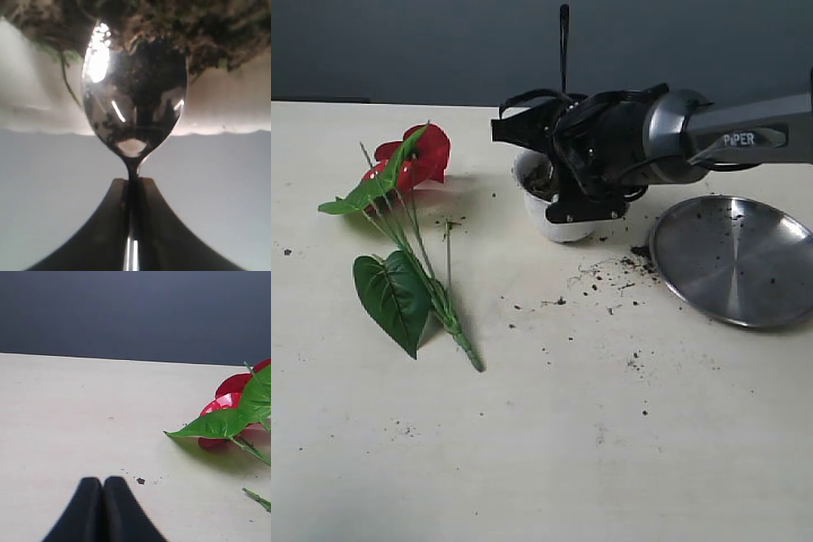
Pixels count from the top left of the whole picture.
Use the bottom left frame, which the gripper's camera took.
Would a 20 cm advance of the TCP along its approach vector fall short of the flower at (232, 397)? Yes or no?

yes

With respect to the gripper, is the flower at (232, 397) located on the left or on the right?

right

